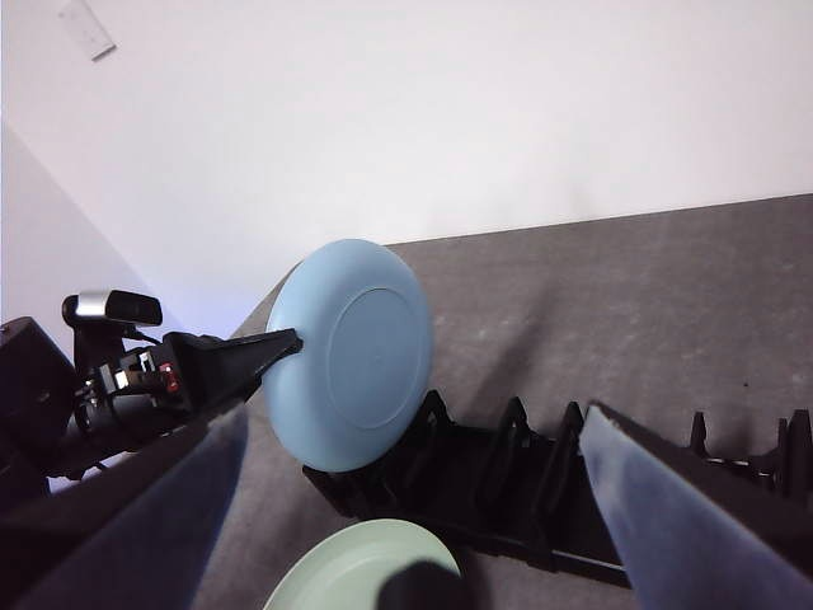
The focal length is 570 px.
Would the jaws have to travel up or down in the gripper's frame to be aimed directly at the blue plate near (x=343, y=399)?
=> down
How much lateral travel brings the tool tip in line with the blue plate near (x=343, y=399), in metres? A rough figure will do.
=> left: 0.05
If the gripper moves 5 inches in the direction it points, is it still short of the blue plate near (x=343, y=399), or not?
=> yep
